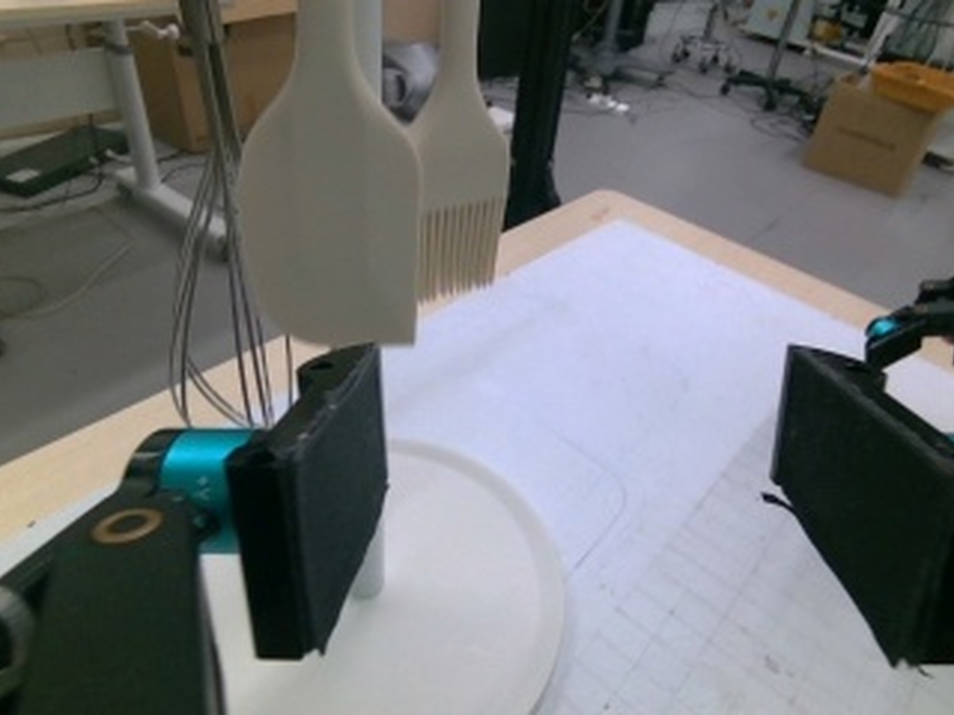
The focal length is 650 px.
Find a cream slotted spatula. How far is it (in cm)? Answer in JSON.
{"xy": [326, 171], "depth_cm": 15.5}
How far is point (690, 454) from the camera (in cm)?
45.4
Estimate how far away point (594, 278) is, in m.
0.63
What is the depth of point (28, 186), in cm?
181.3
